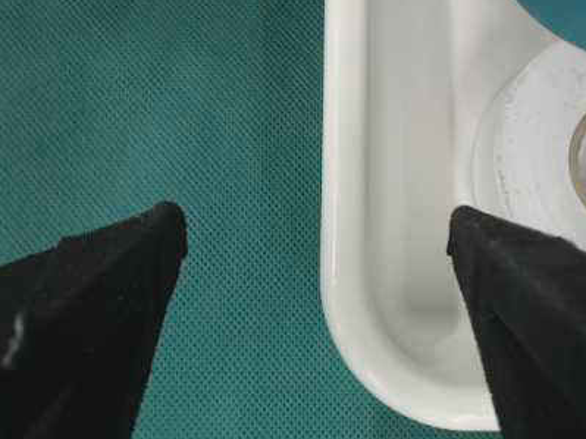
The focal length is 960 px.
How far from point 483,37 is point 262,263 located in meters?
0.090

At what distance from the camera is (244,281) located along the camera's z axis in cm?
24.4

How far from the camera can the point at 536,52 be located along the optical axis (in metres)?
0.268

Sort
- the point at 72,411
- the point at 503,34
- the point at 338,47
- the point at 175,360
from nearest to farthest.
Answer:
the point at 72,411
the point at 338,47
the point at 175,360
the point at 503,34

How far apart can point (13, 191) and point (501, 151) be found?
0.401ft

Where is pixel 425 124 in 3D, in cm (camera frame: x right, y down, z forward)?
(3.6, -2.6, 25.9)

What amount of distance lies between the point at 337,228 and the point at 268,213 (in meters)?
0.042

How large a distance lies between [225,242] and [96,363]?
0.396 ft

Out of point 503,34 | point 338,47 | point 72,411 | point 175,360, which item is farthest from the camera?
point 503,34

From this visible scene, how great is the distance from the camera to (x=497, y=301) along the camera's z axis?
0.129 meters

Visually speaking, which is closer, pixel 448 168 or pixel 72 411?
pixel 72 411

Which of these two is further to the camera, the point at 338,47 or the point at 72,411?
the point at 338,47

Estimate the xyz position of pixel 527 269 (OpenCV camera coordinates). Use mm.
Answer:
(29, 6, 116)

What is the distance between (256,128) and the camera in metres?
0.254

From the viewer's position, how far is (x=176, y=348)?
0.239 m

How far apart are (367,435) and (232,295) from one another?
49 millimetres

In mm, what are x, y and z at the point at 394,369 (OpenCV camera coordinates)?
(22, 32, 205)

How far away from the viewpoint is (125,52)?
0.254 m

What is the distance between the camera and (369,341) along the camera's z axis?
0.679ft

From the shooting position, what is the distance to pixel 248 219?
0.248 meters

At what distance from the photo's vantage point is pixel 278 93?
25.7cm

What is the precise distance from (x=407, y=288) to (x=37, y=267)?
0.478 ft

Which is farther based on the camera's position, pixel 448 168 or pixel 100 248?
pixel 448 168
